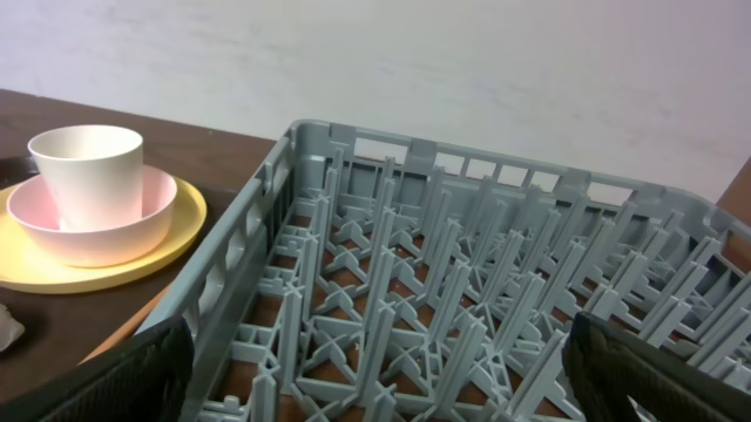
> By how much, and which way, is the cup located at (85, 175) off to the side of the gripper?
left: 22.1 cm
> In the photo, does the yellow plate located at (32, 273) appear to the left of the hand?
yes
> how much further does the gripper need to advance to be level with the yellow plate located at (32, 273)
approx. 17.5 cm
> How far past the fingertips, in the pointing direction, is the cup located at (85, 175)?
approx. 19.9 cm
